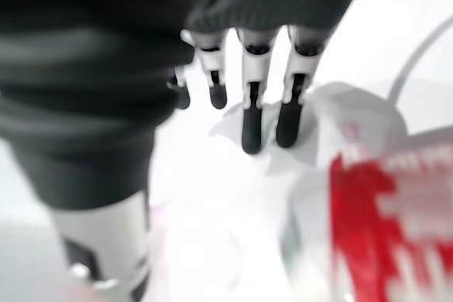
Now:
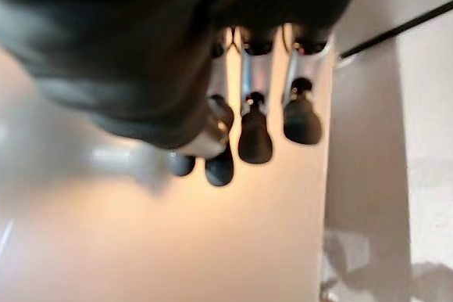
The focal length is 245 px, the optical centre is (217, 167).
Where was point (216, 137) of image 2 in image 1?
on the gripper
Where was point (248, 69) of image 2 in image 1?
moved
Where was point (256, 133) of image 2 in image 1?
moved
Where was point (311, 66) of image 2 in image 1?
moved
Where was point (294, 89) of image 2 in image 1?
on the gripper
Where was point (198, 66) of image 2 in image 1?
on the gripper
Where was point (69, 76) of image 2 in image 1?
on the gripper
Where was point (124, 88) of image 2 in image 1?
on the gripper
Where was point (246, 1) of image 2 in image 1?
on the gripper
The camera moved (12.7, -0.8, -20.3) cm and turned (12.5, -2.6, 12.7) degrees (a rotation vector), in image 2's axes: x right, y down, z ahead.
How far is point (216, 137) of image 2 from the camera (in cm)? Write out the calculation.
Match in image 1: it moves with the camera, so can't triangulate
Depth ≈ 9.6 cm
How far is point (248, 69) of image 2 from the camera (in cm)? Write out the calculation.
Match in image 1: it moved, so can't triangulate
Depth ≈ 13.4 cm
